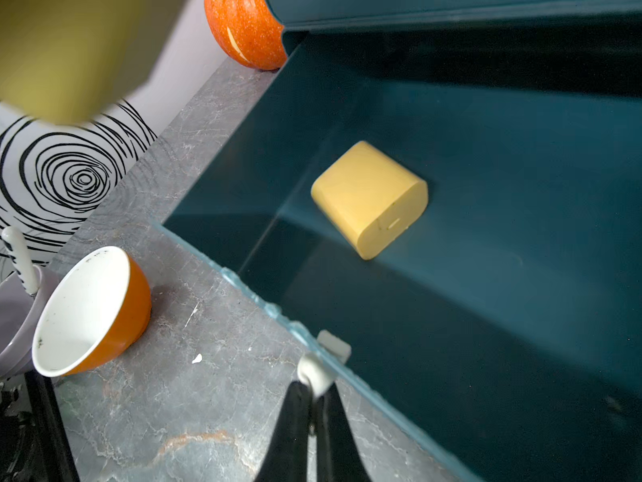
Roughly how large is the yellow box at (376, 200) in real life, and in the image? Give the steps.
Real span ≈ 4.7 cm
Edge pixels: (339, 158), (403, 231)
Span in pixels = √((403 - 339)² + (231 - 158)²) = 97 px
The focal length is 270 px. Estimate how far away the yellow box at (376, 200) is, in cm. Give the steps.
Depth = focal length × real span / span in pixels = 270 × 4.7 / 97 = 13.1 cm
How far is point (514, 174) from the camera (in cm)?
12.2
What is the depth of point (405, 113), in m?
0.16
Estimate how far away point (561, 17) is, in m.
0.08
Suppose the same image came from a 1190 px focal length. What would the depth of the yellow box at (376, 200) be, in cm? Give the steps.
Depth = focal length × real span / span in pixels = 1190 × 4.7 / 97 = 57.7 cm
